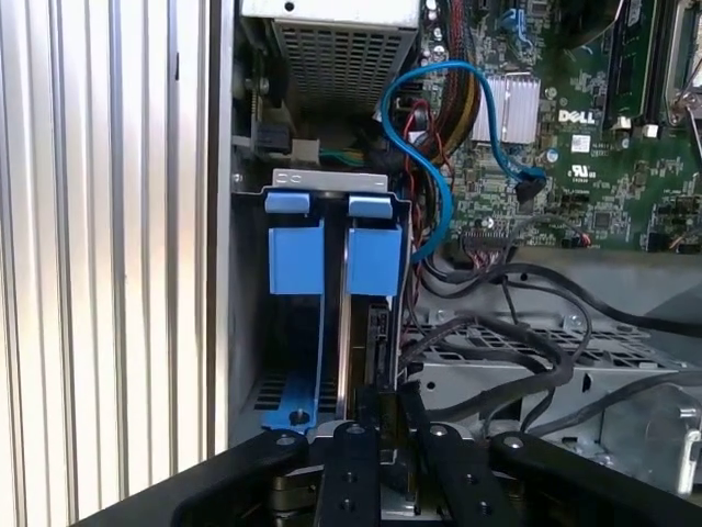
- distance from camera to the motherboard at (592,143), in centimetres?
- 30.8 centimetres
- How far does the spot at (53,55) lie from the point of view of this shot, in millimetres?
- 293 millimetres
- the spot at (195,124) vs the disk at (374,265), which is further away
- The spot at (195,124)
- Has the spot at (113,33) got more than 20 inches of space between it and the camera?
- No
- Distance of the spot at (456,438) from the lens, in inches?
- 4.0 inches
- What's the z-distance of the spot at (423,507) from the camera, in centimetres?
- 9.3 centimetres
